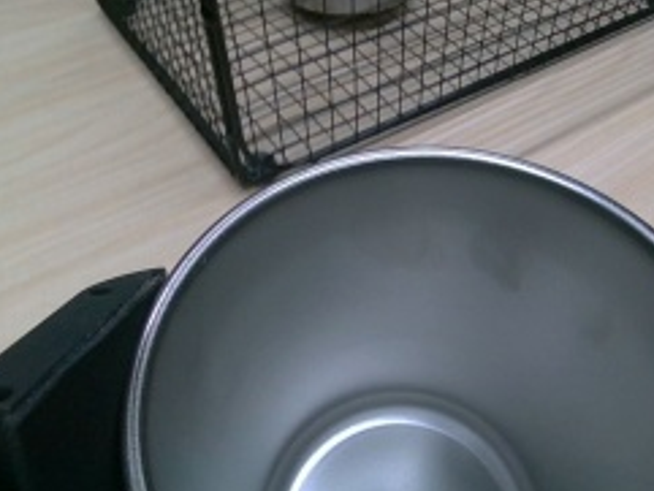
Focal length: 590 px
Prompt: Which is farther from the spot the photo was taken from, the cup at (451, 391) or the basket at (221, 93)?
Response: basket

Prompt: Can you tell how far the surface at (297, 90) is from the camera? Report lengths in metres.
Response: 0.325

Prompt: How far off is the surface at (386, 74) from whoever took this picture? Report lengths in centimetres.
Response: 33.0

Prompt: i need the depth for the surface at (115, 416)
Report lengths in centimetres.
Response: 7.9

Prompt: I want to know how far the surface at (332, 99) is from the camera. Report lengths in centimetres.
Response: 31.4

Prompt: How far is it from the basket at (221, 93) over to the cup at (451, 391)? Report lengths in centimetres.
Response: 17.2

